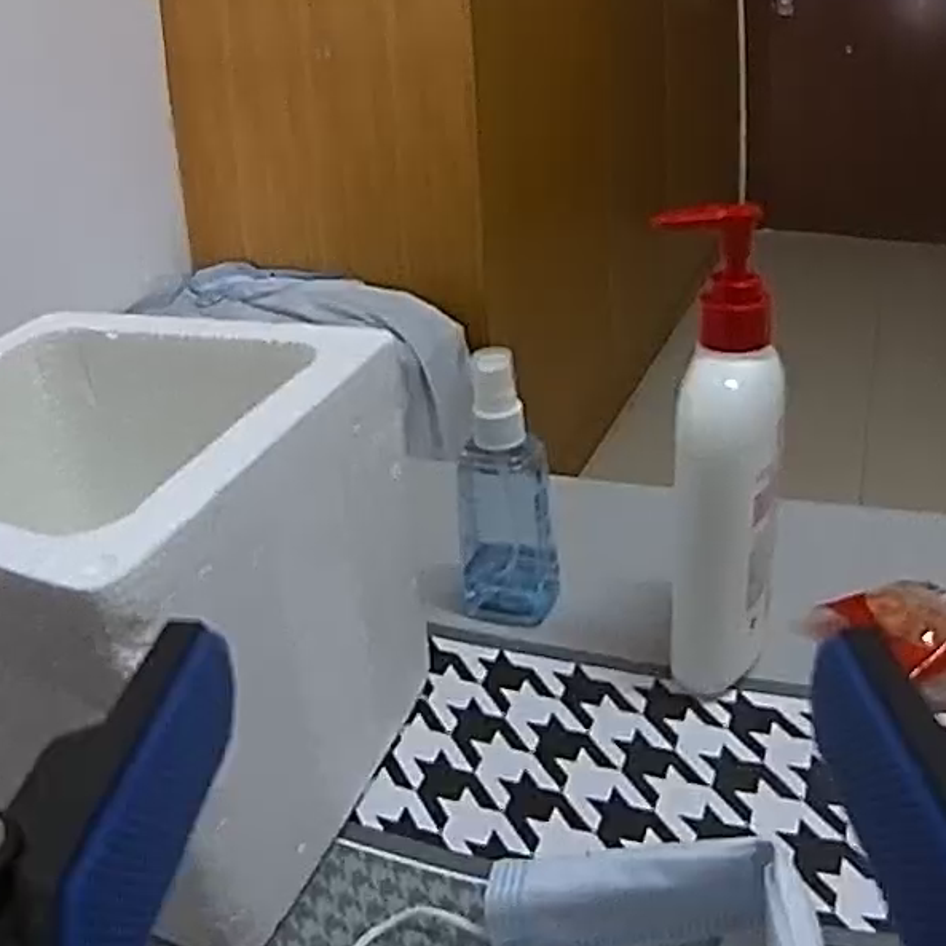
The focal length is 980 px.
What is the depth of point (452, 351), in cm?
150.5
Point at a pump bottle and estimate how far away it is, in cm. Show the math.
Location: (728, 520)
Opposite edges: (675, 449), (782, 445)
Apparent size = √((782 - 675)² + (449 - 445)²) = 107 px
Physical size ≈ 4.1 cm
Depth = focal length × physical size / apparent size = 980 × 4.1 / 107 = 37.6 cm
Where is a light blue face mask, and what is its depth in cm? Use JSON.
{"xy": [680, 903], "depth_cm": 25.7}
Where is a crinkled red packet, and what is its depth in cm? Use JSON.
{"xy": [916, 624], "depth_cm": 38.4}
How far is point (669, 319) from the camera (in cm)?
280.7
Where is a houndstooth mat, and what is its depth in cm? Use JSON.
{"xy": [519, 761], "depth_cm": 36.4}
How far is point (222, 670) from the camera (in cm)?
11.2
